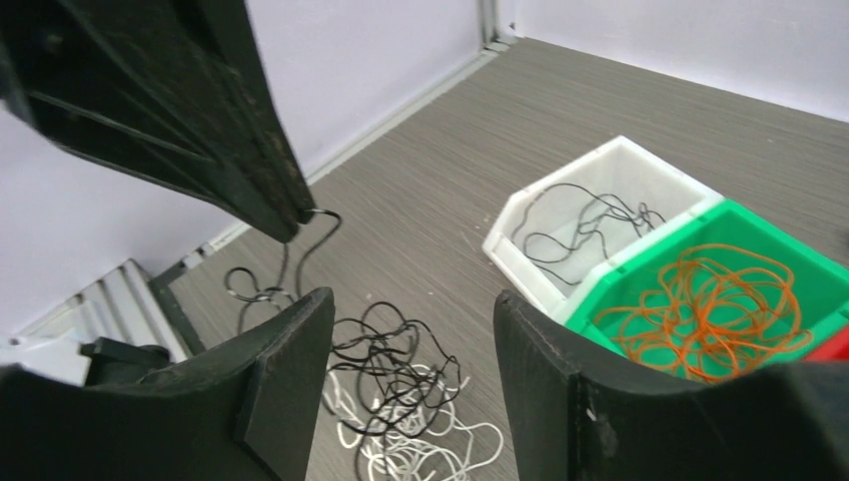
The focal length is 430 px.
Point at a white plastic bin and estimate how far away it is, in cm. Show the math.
Position in the image: (620, 169)
Endpoints: (510, 278), (664, 161)
Span in pixels = sqrt((664 - 510)^2 + (278 - 161)^2) = 193 px
True span: about 18.5 cm
Depth = focal length * true span / span in pixels = 430 * 18.5 / 193 = 41.2 cm
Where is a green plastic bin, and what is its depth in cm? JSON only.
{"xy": [729, 224], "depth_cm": 36.4}
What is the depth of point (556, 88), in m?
0.654
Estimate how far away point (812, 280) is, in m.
0.325
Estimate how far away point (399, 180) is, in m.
0.590
